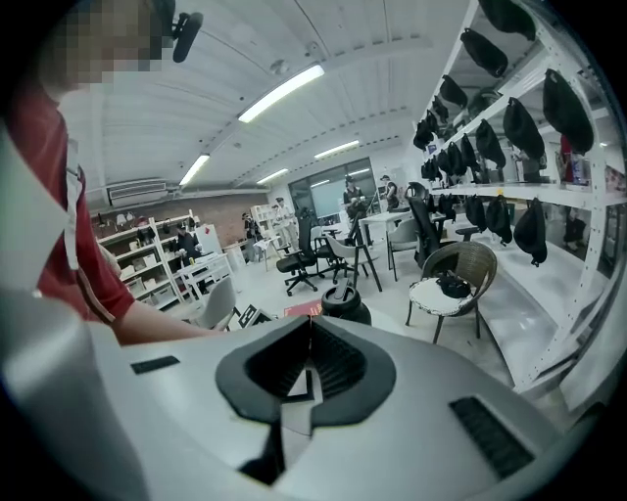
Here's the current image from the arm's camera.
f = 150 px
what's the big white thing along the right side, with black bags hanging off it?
a shelving rack
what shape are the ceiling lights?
long thin strips
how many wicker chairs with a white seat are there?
one
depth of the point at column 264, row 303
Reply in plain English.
From the viewpoint of this photo, the point at column 264, row 303 is 2.05 m away.
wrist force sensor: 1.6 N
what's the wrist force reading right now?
1.6 N
